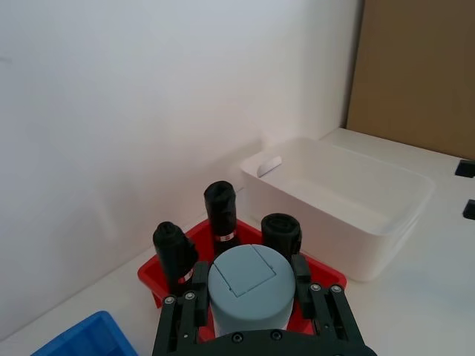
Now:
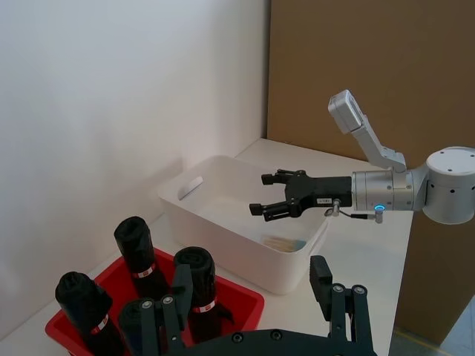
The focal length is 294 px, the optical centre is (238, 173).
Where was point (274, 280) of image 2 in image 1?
[355, 265]
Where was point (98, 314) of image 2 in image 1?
[185, 265]
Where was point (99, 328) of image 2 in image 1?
[185, 279]
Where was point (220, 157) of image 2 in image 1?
[302, 139]
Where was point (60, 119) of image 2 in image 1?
[163, 85]
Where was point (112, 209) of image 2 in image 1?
[195, 178]
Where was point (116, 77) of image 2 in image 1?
[213, 49]
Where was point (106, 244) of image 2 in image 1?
[187, 210]
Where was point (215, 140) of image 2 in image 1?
[295, 123]
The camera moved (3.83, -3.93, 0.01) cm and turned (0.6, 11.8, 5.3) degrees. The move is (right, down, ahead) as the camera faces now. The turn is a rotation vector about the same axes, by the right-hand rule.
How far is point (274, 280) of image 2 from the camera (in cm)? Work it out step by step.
Same point in image 1: (355, 265)
Lens distortion: small
Corrected for the turn = (355, 265) rotated by (-0.6, -11.8, -5.3) degrees = (297, 255)
Parallax in y = 255 - 280 = -25 px
Pixels from centre = 255 - 173 = 82 px
Depth = (focal length × move down - pixels from centre × move ahead) / parallax = (294 × (-3.93) - 82 × 0.01) / (-25) = (-1155.42 - 0.82) / (-25) = -1156.24 / (-25) = 46.2 cm
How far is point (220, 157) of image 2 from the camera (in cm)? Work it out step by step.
Same point in image 1: (302, 139)
Lens distortion: small
Corrected for the turn = (302, 139) rotated by (-0.6, -11.8, -5.3) degrees = (237, 140)
Parallax in x = 237 - 220 = 17 px
Pixels from centre = 237 - 238 = -1 px
Depth = (focal length × move right - pixels from centre × move ahead) / parallax = (294 × 3.83 - (-1) × 0.01) / 17 = (1126.02 - (-0.01)) / 17 = 1126.03 / 17 = 66.2 cm
